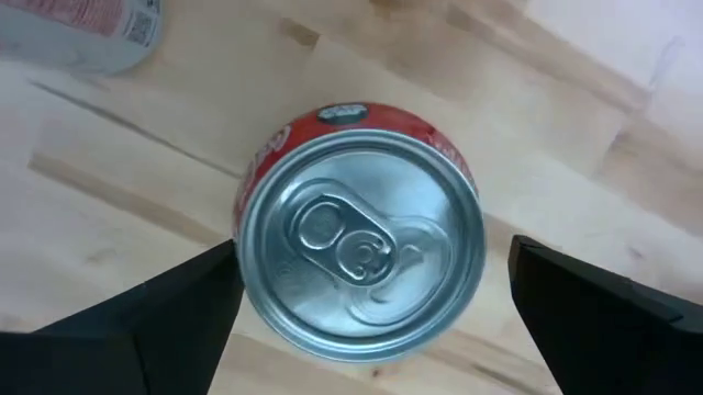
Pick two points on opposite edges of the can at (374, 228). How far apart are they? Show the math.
True size: about 6.6 cm
Endpoints: (239, 257), (478, 207)
Size in pixels = sqrt((478 - 239)^2 + (257 - 207)^2) = 244 px
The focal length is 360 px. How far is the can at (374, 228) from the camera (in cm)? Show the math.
Distance = focal length * true size / size in pixels = 360 * 6.6 / 244 = 9.7 cm
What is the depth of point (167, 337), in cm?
6.6
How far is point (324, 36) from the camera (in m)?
0.185
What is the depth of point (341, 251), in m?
0.095
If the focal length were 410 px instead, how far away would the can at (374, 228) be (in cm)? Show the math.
Distance = focal length * true size / size in pixels = 410 * 6.6 / 244 = 11.1 cm
